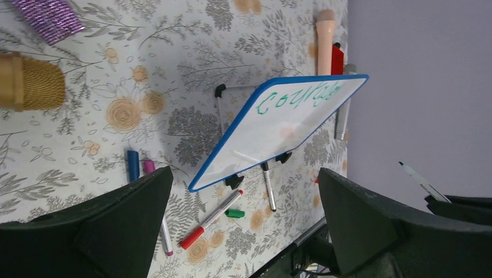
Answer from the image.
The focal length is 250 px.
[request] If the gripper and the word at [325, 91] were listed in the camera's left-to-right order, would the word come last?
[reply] yes
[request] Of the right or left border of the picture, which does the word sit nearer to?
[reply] right
